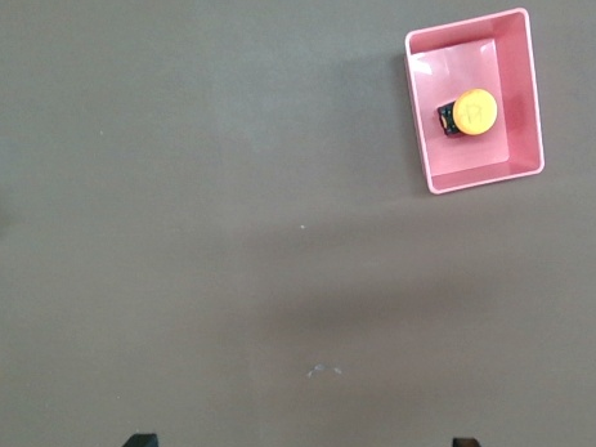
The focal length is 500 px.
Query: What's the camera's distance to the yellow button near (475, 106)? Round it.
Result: ~44 cm.
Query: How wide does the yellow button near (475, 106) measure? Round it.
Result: ~4 cm.
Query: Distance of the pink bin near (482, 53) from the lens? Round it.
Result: ~50 cm.
